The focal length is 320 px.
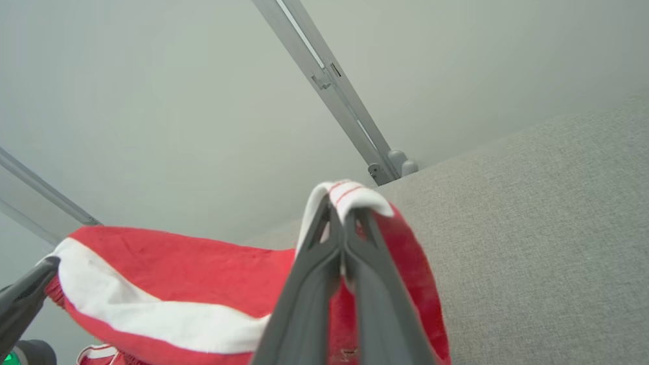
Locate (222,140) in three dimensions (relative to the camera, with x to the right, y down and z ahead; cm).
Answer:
(-24.6, -10.2, 77.3)

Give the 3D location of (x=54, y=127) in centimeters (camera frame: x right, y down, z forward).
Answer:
(-67.9, -13.9, 79.4)

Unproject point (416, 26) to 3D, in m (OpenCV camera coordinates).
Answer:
(0.159, -0.270, 0.539)

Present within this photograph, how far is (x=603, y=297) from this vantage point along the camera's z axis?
0.230m

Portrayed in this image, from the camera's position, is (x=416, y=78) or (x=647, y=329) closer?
(x=647, y=329)

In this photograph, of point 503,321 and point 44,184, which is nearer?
point 503,321

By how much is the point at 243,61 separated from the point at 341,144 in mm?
276

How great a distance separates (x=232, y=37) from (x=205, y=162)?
350 mm

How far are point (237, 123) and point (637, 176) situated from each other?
67.9cm

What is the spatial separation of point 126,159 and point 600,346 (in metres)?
0.979

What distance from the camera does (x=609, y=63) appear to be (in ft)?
1.719

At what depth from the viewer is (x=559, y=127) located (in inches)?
14.66

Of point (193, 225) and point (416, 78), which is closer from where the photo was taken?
point (416, 78)

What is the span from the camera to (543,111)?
0.608 m

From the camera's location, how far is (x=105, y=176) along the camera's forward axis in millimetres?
917

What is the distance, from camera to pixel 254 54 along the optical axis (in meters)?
0.612

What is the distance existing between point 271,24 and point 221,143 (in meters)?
0.326

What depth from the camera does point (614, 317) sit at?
0.717ft

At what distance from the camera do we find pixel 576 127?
0.357m

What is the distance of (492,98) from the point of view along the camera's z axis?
24.03 inches

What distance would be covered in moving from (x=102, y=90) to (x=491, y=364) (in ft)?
2.783

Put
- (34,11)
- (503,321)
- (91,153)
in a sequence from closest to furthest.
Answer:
1. (503,321)
2. (34,11)
3. (91,153)

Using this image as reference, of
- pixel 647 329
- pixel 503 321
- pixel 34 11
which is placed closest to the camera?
pixel 647 329
